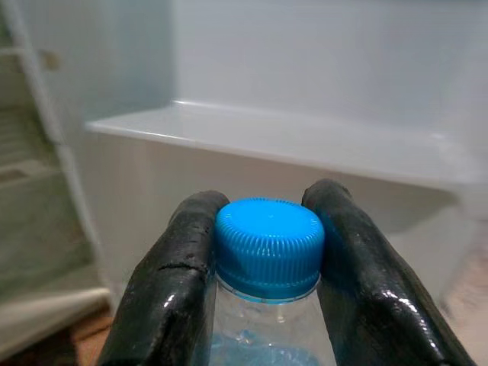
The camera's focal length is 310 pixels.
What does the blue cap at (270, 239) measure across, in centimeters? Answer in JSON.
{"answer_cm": 2.6}
